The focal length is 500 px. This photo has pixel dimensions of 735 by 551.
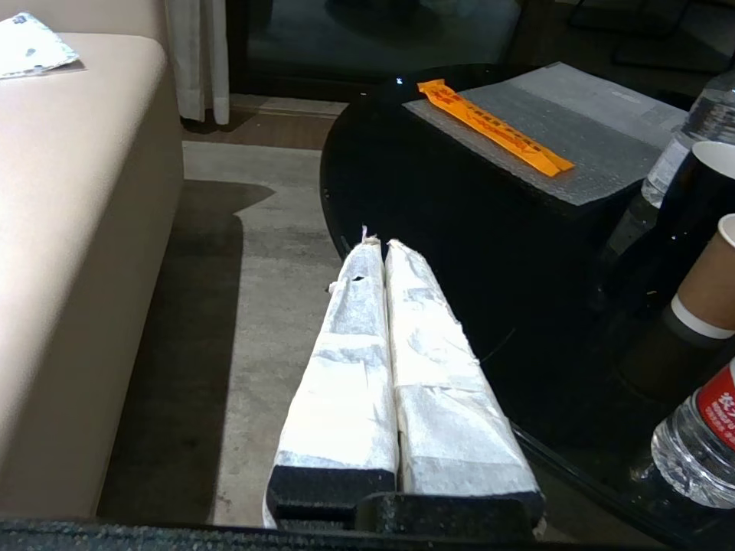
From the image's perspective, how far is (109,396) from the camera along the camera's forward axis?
0.547 metres

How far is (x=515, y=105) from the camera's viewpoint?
81.3 cm

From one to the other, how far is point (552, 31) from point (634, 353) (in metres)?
1.585

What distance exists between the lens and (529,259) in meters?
0.524

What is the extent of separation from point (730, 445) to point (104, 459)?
580 mm

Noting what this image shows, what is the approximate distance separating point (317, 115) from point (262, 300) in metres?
0.855

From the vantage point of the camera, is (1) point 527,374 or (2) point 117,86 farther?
(2) point 117,86

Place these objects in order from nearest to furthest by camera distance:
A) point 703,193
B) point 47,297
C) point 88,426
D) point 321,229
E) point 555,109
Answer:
point 47,297 → point 88,426 → point 703,193 → point 555,109 → point 321,229

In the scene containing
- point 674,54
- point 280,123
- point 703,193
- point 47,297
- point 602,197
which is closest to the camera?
point 47,297

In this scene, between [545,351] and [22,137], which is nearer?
[545,351]

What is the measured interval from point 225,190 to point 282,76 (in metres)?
0.597

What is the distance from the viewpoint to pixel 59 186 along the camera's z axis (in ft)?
1.603

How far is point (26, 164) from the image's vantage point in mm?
502

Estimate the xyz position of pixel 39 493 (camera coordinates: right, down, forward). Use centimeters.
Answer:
(-26.6, 17.6, 37.7)

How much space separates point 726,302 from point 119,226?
61.5 centimetres

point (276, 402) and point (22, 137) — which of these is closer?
point (22, 137)

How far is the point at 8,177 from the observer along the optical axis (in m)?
0.482

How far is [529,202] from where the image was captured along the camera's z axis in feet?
1.985

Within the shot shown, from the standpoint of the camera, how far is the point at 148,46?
0.764m

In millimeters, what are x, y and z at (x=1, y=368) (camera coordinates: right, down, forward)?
(-272, 69, 345)

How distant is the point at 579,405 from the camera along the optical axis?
39.4cm

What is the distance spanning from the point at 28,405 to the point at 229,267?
0.704m

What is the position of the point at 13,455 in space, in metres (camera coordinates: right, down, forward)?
(-0.254, 0.129, 0.333)
